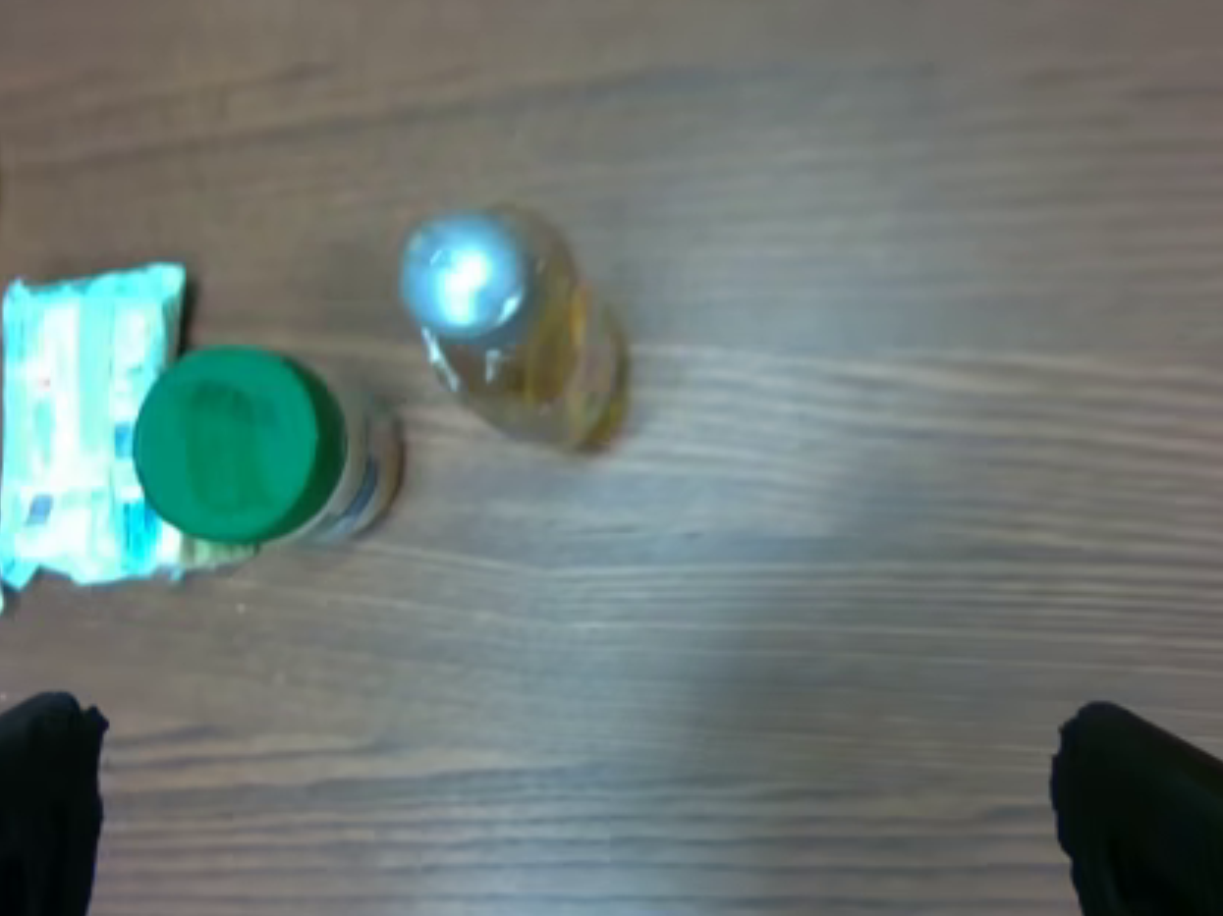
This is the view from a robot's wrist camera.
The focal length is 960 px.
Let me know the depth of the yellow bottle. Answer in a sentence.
From the lens, the yellow bottle is about 243 mm away.
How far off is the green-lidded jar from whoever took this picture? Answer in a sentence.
The green-lidded jar has a depth from the camera of 309 mm.
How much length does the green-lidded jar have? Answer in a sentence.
Lengthwise, the green-lidded jar comes in at around 94 mm.
